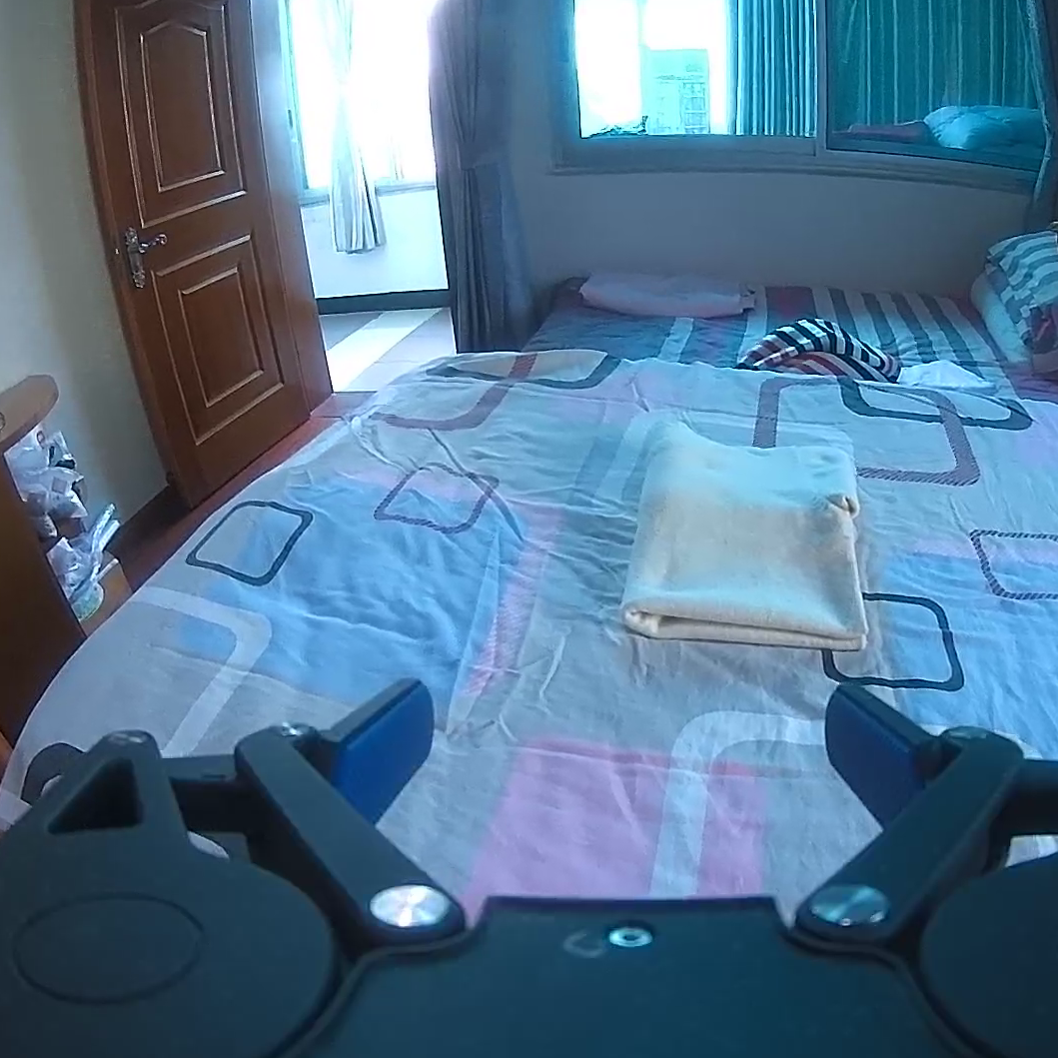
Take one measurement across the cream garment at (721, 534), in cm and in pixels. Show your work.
True size ≈ 18.3 cm
Edge pixels: (636, 526), (857, 548)
Size in pixels = √((857 − 636)² + (548 − 526)²) = 222 px
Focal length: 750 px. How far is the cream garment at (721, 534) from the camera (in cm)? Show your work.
Distance from the camera = focal length × true size / size in pixels = 750 × 18.3 / 222 = 61.8 cm
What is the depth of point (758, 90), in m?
2.228
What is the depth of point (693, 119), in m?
2.340
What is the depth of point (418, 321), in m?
3.656
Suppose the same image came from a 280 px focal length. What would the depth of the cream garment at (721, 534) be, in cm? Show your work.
Distance from the camera = focal length × true size / size in pixels = 280 × 18.3 / 222 = 23.1 cm
